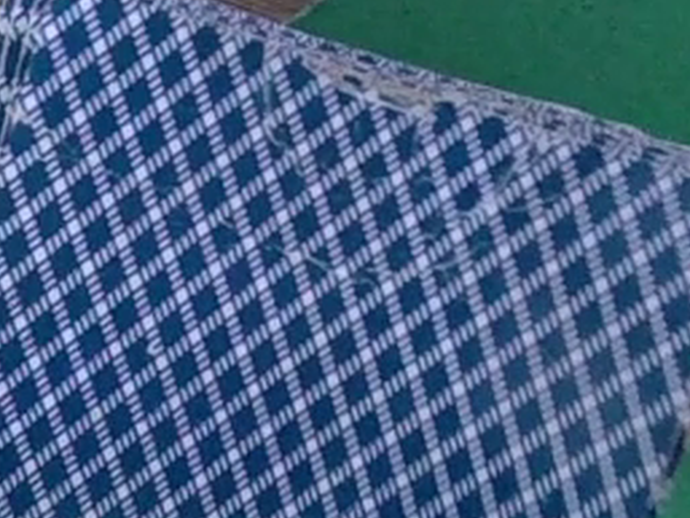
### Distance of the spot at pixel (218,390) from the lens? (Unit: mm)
The distance between the lens and the spot at pixel (218,390) is 87 mm.

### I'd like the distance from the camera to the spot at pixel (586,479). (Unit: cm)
The distance from the camera to the spot at pixel (586,479) is 8.6 cm.

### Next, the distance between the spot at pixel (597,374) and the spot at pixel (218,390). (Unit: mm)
Measured point to point, the spot at pixel (597,374) and the spot at pixel (218,390) are 31 mm apart.

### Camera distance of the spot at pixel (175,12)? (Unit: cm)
The range from the camera to the spot at pixel (175,12) is 8.3 cm.

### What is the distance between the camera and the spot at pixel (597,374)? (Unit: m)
The spot at pixel (597,374) lies at roughly 0.085 m from the camera.

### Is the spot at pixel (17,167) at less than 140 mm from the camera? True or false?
true

